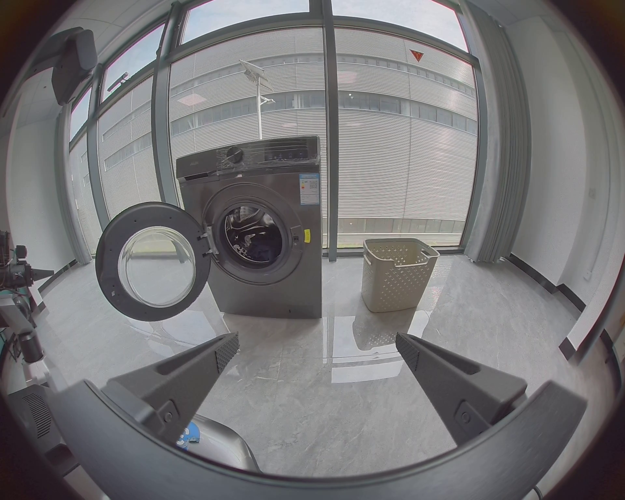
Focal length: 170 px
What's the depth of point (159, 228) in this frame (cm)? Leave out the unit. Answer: 46.2
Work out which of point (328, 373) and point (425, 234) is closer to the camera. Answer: point (328, 373)
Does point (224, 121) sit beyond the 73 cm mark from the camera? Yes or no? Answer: Yes
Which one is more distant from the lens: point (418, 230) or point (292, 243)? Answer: point (418, 230)
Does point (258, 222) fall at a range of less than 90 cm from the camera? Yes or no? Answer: Yes
